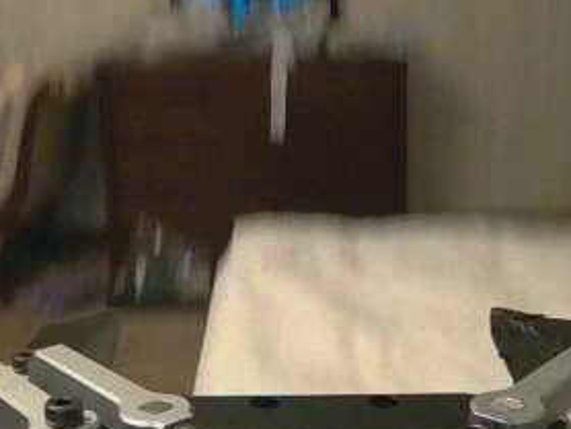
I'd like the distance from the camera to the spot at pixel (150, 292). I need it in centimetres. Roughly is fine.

~295 centimetres.

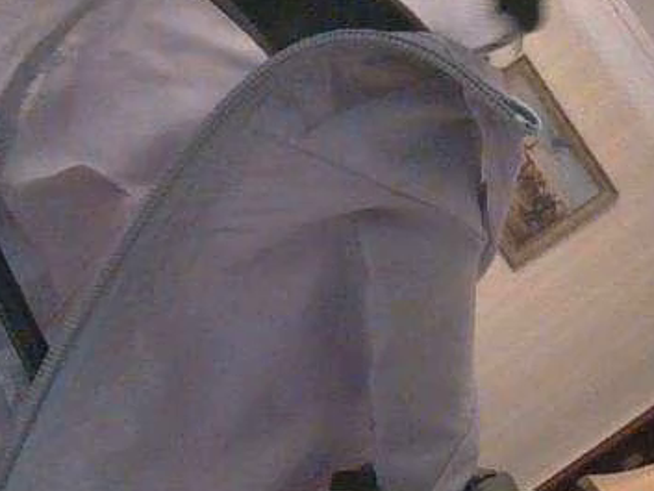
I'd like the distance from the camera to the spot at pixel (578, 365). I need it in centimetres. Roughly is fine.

~349 centimetres.

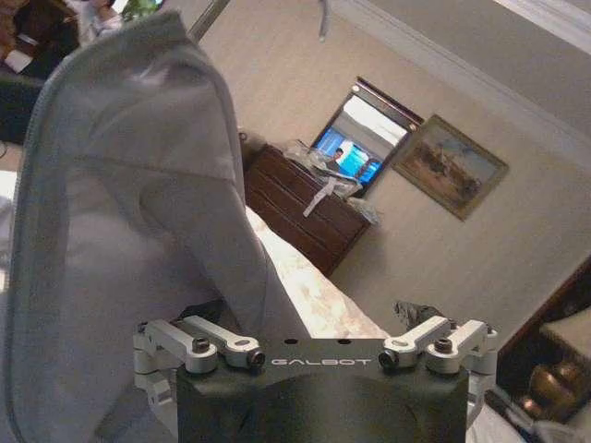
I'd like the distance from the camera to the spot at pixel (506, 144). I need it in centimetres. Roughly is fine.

~320 centimetres.

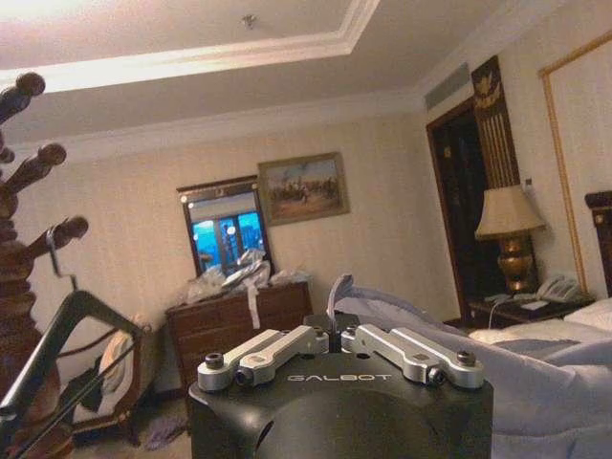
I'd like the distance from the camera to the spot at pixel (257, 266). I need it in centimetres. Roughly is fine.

~325 centimetres.

